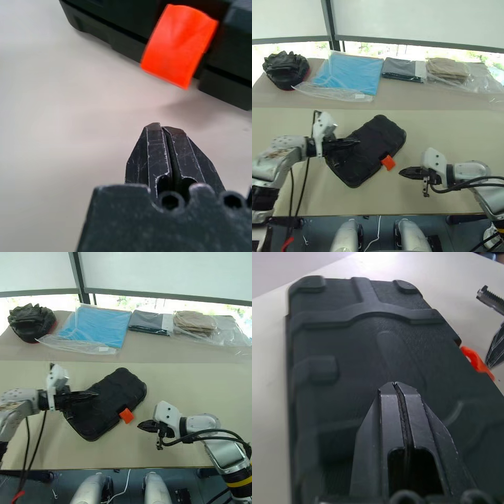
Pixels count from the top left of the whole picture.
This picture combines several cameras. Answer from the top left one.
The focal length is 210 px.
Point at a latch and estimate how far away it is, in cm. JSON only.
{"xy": [178, 44], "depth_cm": 10.1}
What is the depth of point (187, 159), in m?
0.069
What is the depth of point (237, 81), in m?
0.123
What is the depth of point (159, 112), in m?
0.136
